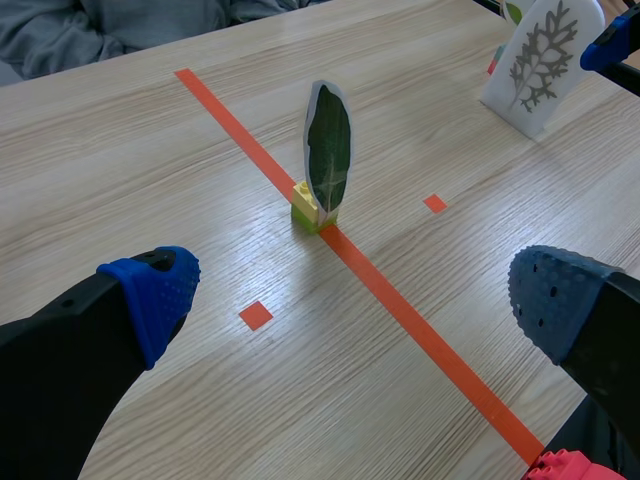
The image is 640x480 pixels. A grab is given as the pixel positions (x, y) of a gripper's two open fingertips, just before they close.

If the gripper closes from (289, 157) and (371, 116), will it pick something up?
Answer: No

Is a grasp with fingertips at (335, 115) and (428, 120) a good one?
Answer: No

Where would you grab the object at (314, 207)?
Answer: [[285, 139], [365, 102]]

